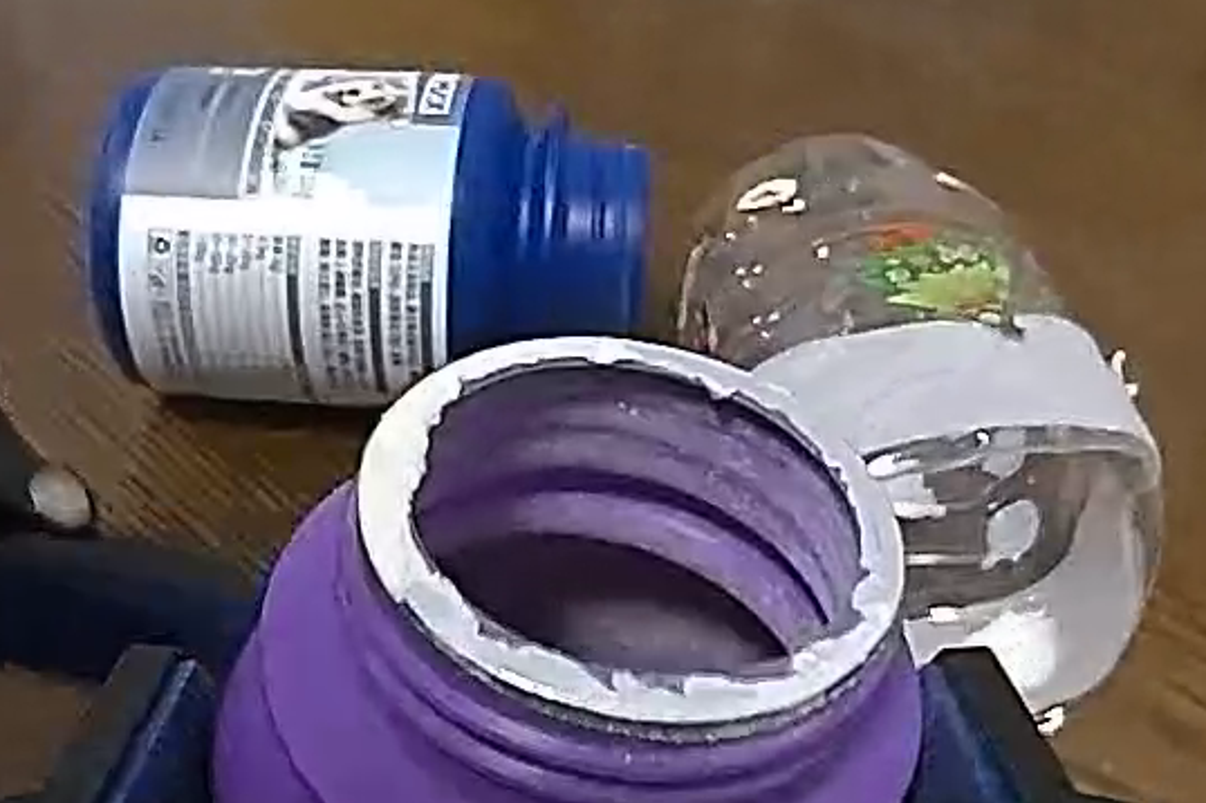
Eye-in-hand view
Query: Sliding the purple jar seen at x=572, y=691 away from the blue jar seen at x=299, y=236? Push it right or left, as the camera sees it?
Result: Right.
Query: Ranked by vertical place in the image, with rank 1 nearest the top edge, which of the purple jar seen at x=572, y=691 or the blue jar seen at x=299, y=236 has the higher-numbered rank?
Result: The purple jar.
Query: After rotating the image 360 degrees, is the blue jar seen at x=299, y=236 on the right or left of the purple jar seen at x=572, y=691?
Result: Left.
